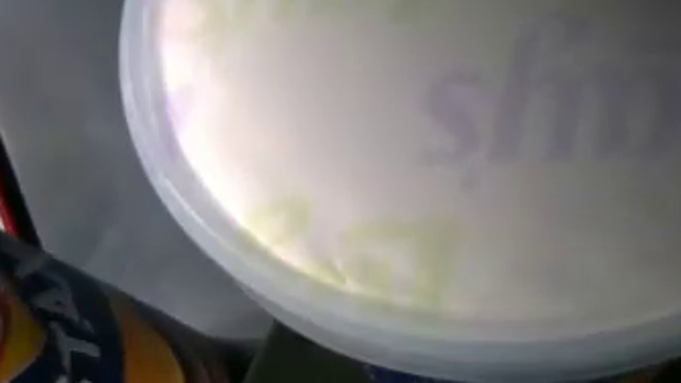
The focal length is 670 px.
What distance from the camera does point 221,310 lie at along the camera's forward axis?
30.1cm

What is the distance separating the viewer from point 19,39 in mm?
402

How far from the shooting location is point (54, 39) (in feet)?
1.305

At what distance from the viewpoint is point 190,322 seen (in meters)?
0.303

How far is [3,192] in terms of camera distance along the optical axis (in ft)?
1.166

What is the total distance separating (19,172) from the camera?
35.9cm

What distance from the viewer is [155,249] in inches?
12.72

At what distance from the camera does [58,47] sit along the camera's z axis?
15.54 inches

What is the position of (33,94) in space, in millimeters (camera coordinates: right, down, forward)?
(-161, -52, 382)

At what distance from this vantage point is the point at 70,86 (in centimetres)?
37.9

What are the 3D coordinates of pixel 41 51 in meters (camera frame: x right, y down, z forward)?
(-0.163, -0.078, 0.395)
